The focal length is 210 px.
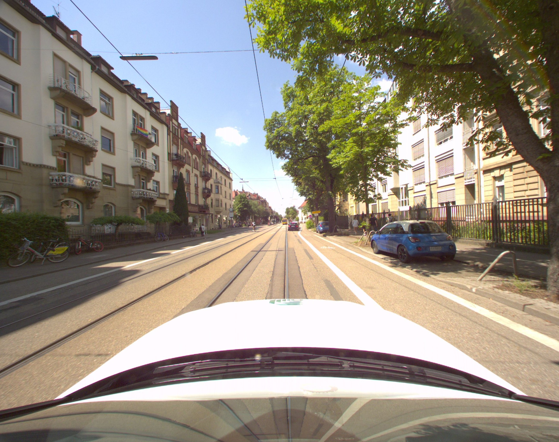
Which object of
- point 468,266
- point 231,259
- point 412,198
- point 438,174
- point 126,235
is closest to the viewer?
point 468,266

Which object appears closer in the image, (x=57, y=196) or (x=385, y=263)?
(x=385, y=263)

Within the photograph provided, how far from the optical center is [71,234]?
10.6 m

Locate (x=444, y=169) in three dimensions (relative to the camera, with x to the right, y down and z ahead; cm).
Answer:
(1507, -465, 1953)

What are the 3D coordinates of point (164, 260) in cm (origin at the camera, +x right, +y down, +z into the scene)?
(-520, 173, 912)

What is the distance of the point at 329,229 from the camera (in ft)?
71.1

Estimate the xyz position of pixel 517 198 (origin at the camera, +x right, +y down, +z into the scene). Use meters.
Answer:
(14.71, -1.34, 13.15)

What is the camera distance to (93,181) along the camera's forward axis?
17.3 metres

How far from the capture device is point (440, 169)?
20.2 meters

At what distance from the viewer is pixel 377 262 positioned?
7521mm

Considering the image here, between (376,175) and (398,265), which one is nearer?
(398,265)

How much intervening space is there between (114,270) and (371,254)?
10170mm

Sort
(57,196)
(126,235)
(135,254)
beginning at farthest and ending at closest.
(126,235) > (57,196) > (135,254)

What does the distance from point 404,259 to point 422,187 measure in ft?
64.7

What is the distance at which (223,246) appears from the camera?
13.8m

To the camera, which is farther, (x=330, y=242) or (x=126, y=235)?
(x=126, y=235)

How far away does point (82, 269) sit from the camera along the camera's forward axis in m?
7.95

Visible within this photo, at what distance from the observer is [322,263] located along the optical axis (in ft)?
23.4

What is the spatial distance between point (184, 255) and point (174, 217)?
13.7m

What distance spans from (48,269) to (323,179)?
2013 centimetres

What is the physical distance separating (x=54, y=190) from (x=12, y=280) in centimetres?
1256

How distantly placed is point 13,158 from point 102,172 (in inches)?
236

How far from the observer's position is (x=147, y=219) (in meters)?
21.0
